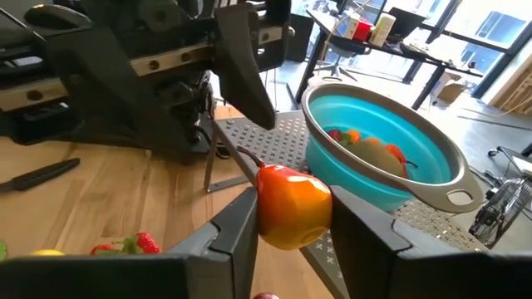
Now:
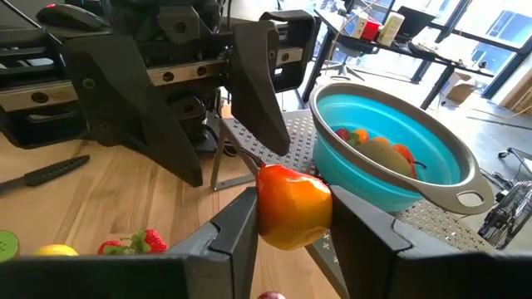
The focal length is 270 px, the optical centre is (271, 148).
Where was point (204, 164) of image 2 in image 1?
[196, 167]
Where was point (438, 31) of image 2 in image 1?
[428, 32]
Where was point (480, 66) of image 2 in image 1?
[469, 67]
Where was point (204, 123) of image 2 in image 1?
[197, 125]
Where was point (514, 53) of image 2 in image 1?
[503, 53]
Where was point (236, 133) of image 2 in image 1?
[229, 134]
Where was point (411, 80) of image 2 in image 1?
[403, 81]
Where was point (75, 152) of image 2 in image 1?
[64, 155]
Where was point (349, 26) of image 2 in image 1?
[341, 27]
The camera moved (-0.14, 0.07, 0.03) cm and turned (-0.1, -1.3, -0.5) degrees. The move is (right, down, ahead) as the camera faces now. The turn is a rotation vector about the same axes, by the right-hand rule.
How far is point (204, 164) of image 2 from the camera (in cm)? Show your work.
In image 1: (196, 167)
Lens distortion: small
With the camera's turn undone = (196, 167) rotated by (0.1, 1.3, 0.5) degrees = (202, 166)
Disparity in x = 202 − 204 = -2 px, too small to triangulate
Depth ≈ 48.2 cm
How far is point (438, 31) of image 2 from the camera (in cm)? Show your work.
In image 1: (428, 32)
Lens distortion: small
With the camera's turn undone = (428, 32) rotated by (0.1, 1.3, 0.5) degrees = (437, 31)
Disparity in x = 437 − 438 = -1 px, too small to triangulate
Depth ≈ 337.2 cm
